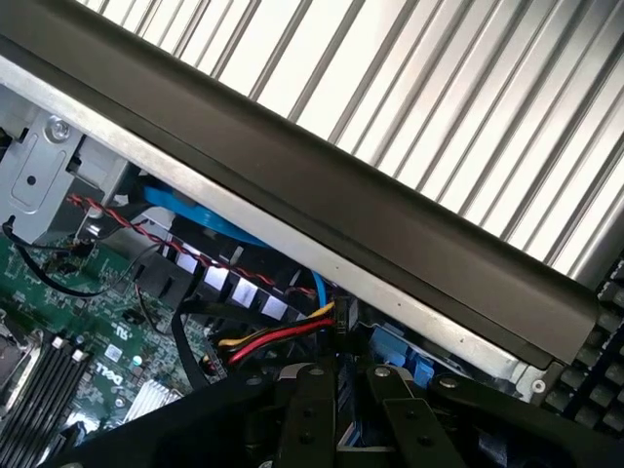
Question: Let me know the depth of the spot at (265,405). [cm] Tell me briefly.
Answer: The spot at (265,405) lies at roughly 9.7 centimetres from the camera.

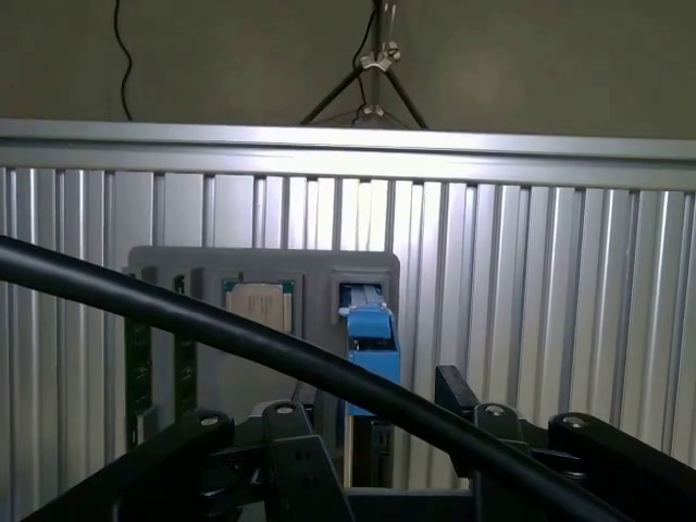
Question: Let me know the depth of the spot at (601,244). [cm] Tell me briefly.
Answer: The spot at (601,244) lies at roughly 32.0 centimetres from the camera.

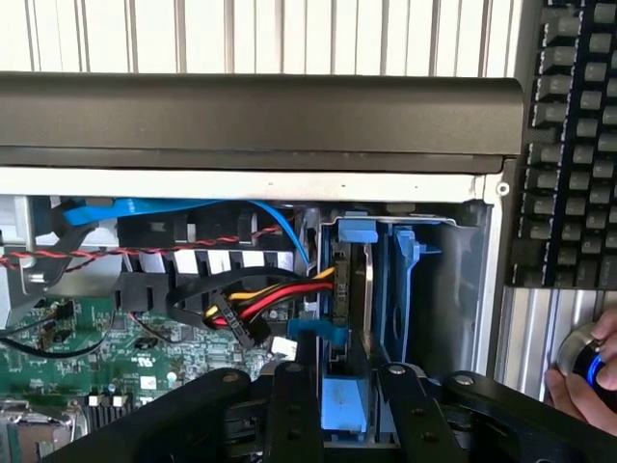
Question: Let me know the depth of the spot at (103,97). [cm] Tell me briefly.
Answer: The spot at (103,97) lies at roughly 14.4 centimetres from the camera.

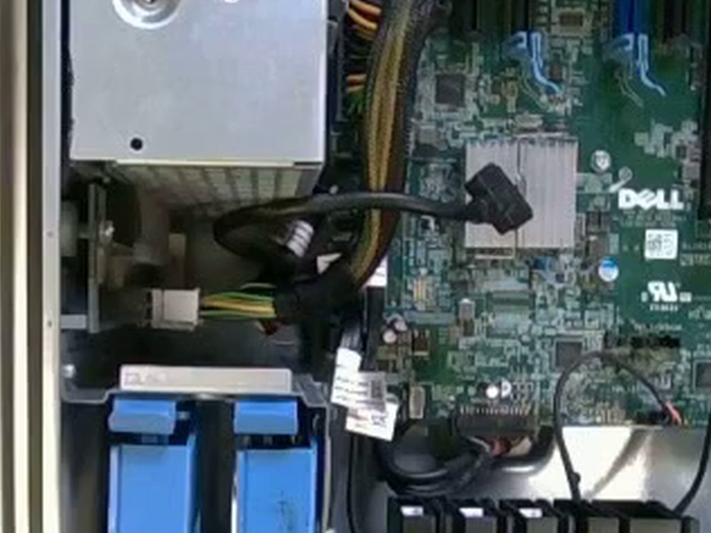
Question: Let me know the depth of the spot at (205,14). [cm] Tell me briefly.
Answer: The spot at (205,14) lies at roughly 21.9 centimetres from the camera.

